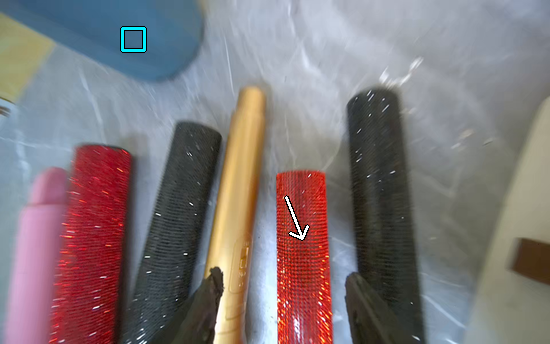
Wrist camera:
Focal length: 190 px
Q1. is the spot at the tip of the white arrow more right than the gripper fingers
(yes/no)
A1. Yes.

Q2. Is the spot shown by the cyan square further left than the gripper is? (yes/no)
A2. Yes.

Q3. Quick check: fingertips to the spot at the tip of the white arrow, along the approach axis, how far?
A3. 3.6 centimetres.

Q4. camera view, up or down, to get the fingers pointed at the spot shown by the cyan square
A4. Up.

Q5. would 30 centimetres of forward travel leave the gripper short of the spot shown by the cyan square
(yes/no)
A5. No.

